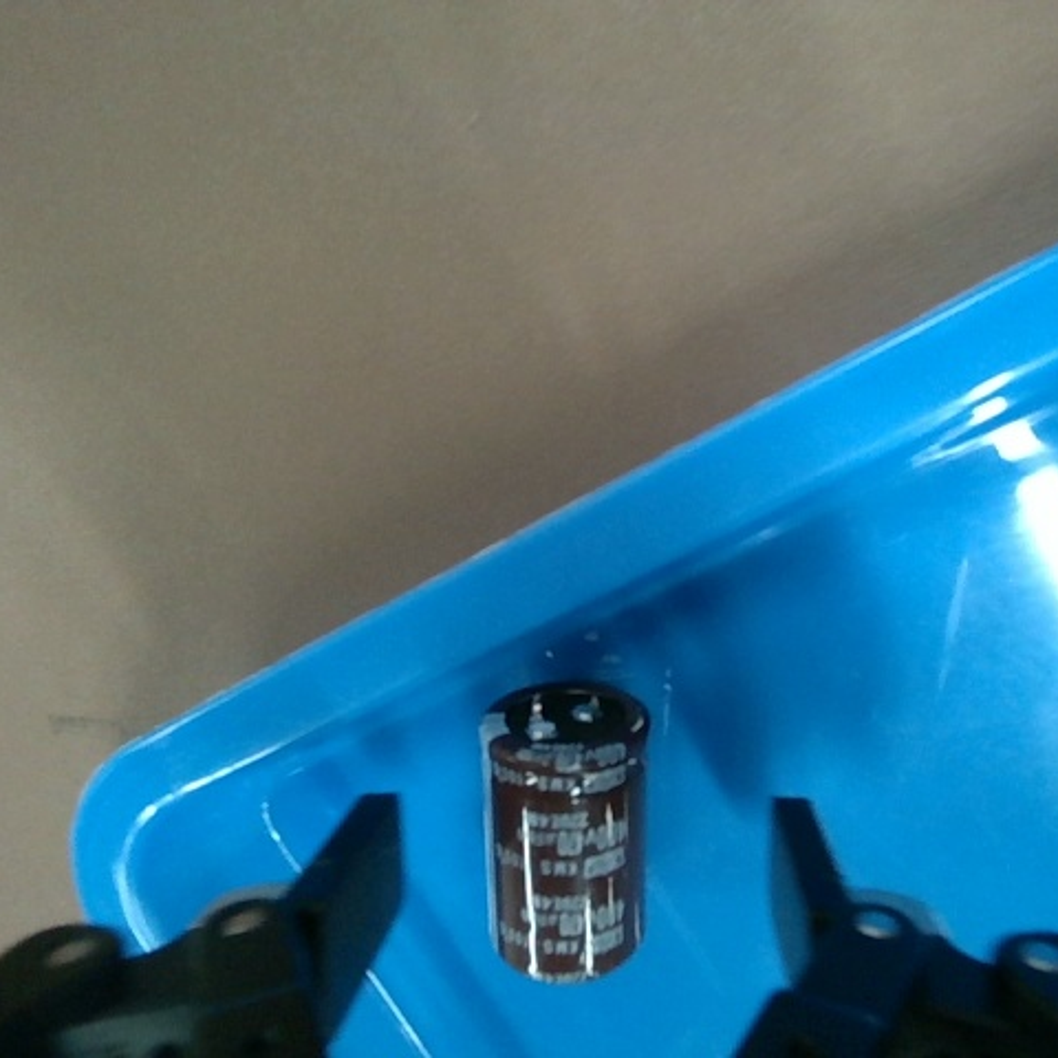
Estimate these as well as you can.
| depth of the bright-blue plastic tray near (807, 477) | 114 mm. |
| longest extent of the brown cylindrical capacitor near (567, 829) | 49 mm. |
| the brown cylindrical capacitor near (567, 829) real width | 25 mm. |
| the brown cylindrical capacitor near (567, 829) distance from lens | 136 mm. |
